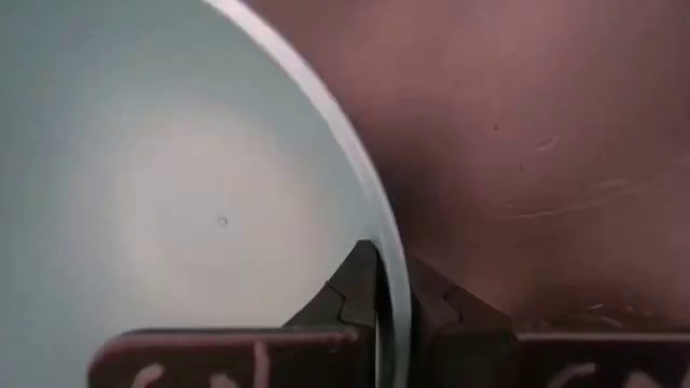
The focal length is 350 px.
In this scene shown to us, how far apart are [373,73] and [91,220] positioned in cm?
11.5

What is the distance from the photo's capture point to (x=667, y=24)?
0.108 m

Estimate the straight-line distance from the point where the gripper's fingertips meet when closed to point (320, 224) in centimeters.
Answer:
2.4

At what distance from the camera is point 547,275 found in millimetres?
121

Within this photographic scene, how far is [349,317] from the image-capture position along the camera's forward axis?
61mm

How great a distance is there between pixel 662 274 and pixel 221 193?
0.154 metres

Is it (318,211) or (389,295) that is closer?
(389,295)

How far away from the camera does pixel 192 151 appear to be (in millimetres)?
123

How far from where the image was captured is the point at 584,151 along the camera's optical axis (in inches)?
4.51

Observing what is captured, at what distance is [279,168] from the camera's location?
12.1 centimetres

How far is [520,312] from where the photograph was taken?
0.124 metres

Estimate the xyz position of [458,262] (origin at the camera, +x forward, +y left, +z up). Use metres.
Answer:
(0.125, -0.040, -0.023)

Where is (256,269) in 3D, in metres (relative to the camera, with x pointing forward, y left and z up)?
(0.129, 0.034, -0.027)

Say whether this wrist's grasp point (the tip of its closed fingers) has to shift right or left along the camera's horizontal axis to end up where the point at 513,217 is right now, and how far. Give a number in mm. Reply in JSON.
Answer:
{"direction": "right", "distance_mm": 47}

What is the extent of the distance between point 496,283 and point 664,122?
0.244 ft

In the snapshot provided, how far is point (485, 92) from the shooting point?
0.385 feet

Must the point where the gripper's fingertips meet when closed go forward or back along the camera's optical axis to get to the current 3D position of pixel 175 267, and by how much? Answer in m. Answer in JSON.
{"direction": "forward", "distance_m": 0.025}

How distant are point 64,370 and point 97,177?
73 millimetres

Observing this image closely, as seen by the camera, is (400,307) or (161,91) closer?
(400,307)

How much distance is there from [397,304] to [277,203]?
60 millimetres

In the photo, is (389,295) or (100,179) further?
(100,179)

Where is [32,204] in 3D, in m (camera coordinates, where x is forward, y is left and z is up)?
(0.118, 0.108, -0.002)

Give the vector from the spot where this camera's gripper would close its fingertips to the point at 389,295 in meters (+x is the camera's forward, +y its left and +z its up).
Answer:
(-0.027, 0.000, -0.004)

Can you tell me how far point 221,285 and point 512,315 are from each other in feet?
0.355

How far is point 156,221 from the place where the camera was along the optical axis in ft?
0.428
